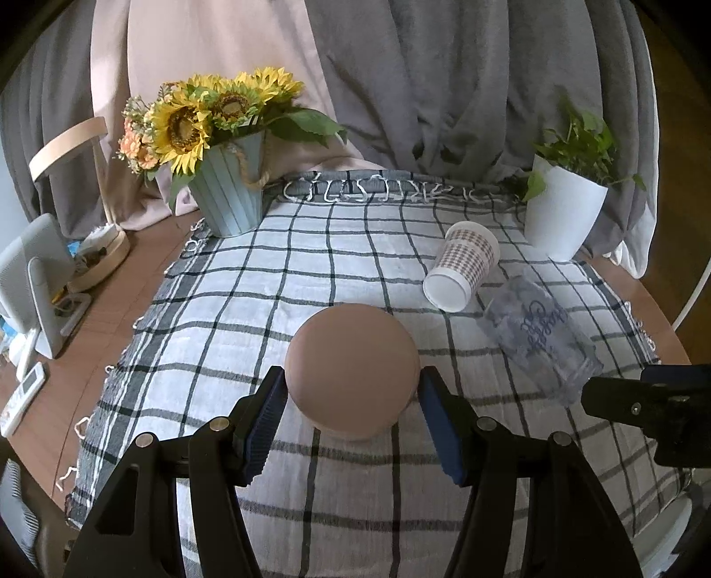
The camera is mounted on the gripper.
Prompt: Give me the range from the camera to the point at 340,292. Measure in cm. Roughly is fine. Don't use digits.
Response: Thirty-one centimetres.

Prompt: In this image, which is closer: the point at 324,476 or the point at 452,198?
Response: The point at 324,476.

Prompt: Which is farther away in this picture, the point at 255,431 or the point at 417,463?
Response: The point at 417,463.

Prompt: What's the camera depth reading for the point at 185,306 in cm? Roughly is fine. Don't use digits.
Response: Twenty-nine centimetres.

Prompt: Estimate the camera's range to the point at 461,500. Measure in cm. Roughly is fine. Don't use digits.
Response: Fifteen centimetres.

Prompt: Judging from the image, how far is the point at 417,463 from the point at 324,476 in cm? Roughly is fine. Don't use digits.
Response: Seven centimetres.

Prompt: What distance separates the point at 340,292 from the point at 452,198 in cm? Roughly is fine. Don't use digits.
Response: Thirty-four centimetres.

